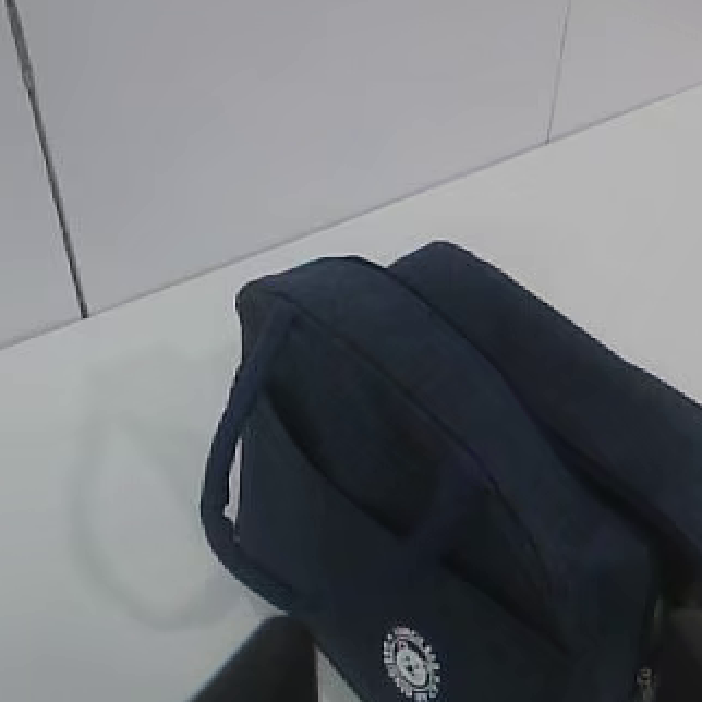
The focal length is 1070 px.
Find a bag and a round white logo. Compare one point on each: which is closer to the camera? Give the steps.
Bag: pixel (478, 502), depth ≈ 38.2 cm
Round white logo: pixel (410, 661), depth ≈ 43.9 cm
Compare the depths: 38.2 < 43.9
Closer: bag
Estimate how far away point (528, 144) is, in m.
0.871
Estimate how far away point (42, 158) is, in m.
0.601
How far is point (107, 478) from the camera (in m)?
0.606
